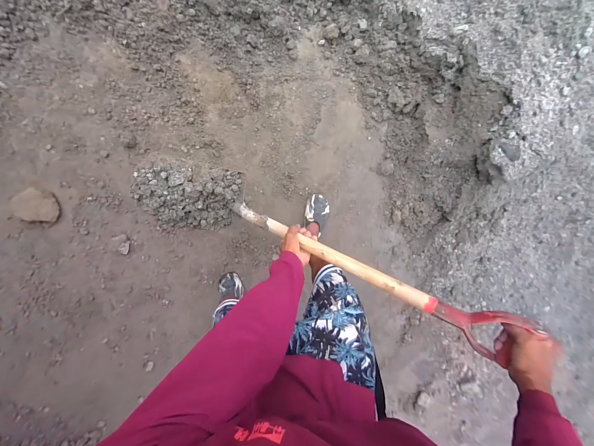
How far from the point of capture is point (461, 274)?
4.502 feet

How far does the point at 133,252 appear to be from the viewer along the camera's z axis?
1.225 m

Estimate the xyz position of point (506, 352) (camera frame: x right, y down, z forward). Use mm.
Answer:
(411, 253, 493)

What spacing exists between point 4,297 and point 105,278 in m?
0.443

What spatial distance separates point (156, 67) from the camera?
3.667 ft

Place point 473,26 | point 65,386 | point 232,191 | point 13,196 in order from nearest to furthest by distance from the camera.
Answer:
1. point 232,191
2. point 473,26
3. point 13,196
4. point 65,386

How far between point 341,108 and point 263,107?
14.41 inches

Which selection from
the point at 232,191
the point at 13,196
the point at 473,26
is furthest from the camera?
the point at 13,196

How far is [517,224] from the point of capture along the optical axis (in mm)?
1297

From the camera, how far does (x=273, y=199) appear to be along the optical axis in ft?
4.058

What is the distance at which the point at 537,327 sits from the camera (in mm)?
452

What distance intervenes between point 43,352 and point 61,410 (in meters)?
0.342

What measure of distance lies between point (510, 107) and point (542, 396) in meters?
0.965

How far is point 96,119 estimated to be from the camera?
3.695ft

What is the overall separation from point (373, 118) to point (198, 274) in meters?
1.135

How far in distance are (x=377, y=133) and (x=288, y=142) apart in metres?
0.426

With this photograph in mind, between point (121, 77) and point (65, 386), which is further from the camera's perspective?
point (65, 386)

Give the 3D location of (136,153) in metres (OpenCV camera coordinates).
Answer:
(-0.742, -0.319, 1.158)

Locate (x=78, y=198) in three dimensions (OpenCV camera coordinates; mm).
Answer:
(-1017, -112, 1168)

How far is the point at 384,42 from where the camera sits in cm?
107.8

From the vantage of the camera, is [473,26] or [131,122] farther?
[131,122]

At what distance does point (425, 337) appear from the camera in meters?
1.439

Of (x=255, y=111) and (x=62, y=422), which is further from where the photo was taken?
(x=62, y=422)
